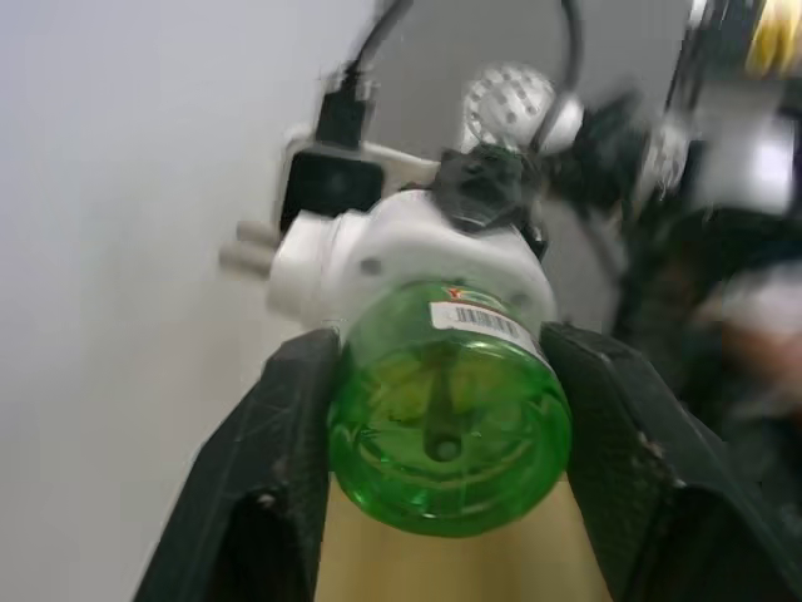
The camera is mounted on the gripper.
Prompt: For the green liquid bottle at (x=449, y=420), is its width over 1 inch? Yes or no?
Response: Yes

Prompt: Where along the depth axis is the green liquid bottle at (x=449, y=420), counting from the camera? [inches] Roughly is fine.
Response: About 3 inches

